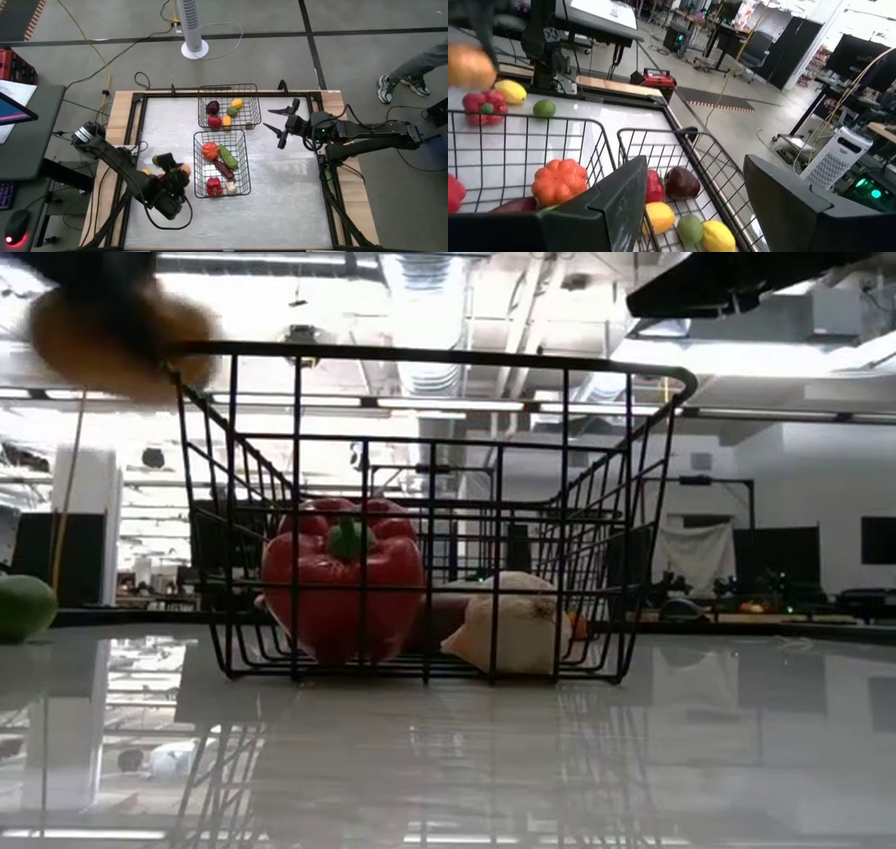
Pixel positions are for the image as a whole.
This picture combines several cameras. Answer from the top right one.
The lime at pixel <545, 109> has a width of 2.0 inches.
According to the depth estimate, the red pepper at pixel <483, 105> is 18.9 inches from the camera.
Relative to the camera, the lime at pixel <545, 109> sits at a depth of 20.8 inches.
